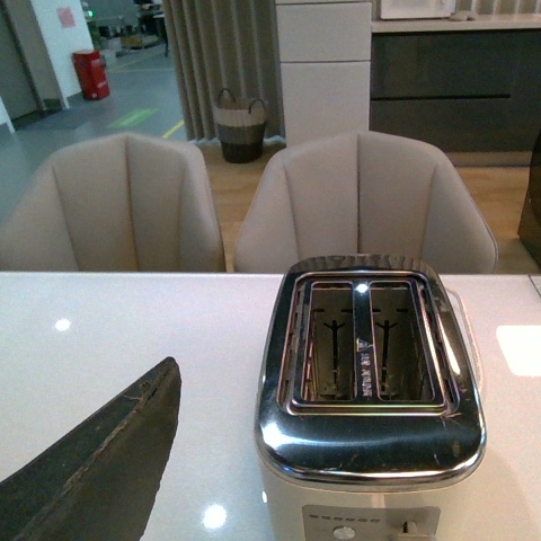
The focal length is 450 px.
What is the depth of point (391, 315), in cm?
44.1
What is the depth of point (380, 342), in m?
0.455
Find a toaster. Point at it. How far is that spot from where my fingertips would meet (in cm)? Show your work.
Where the fingertips would meet: pixel (362, 376), depth ≈ 10.0 cm
Toaster: pixel (370, 422), depth ≈ 28.6 cm
Ahead = object depth - fingertip depth = 28.6 - 10.0 = 18.6 cm
Right of the fingertips ≈ 2.0 cm
Down from the fingertips ≈ 7.1 cm
Total distance = √(ahead² + right² + down²) = √(18.6² + 2.0² + 7.1²) = 20.0 cm
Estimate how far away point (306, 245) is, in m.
0.907
